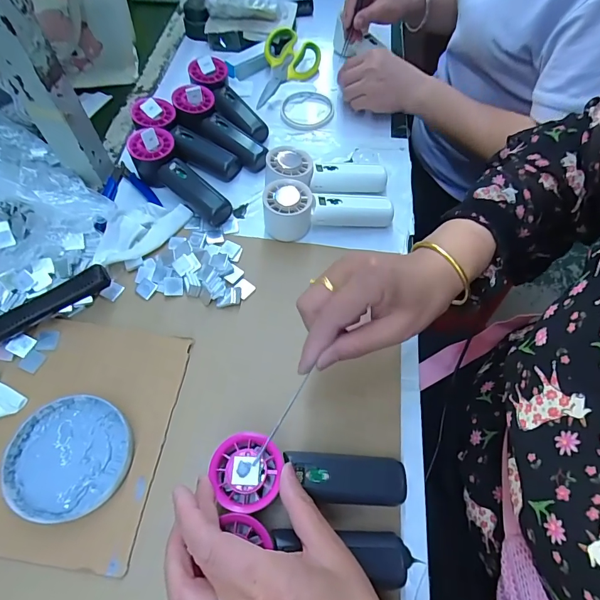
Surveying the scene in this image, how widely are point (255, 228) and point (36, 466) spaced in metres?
0.330

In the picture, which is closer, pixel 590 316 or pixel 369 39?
pixel 590 316

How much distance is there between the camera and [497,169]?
35.3cm

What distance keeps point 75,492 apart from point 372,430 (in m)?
0.265

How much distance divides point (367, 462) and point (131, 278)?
0.318m

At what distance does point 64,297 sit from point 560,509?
432 mm

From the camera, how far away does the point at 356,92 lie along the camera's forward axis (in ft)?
1.862

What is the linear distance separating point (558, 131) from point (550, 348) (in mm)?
213

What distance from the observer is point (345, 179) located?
49.7 cm

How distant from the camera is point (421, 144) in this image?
0.681 metres

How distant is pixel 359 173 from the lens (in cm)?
49.2

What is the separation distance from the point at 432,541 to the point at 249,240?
1.882ft

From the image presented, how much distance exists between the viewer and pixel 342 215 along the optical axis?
0.465 m

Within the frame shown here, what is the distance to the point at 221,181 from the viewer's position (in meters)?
0.516

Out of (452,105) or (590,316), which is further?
(452,105)

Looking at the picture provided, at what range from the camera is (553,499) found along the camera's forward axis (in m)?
0.205

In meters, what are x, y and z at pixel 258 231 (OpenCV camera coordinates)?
(-0.052, -0.086, 0.483)

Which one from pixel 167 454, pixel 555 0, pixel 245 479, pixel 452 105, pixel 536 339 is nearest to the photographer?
pixel 536 339

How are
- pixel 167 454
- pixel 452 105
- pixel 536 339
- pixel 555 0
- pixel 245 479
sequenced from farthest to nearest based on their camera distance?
1. pixel 452 105
2. pixel 555 0
3. pixel 167 454
4. pixel 245 479
5. pixel 536 339

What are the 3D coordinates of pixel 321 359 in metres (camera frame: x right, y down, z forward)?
(0.016, 0.044, 0.286)

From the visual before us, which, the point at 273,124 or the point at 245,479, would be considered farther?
the point at 273,124

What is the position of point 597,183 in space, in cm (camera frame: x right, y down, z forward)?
(25.2, -9.9, 32.5)

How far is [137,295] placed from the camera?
427mm
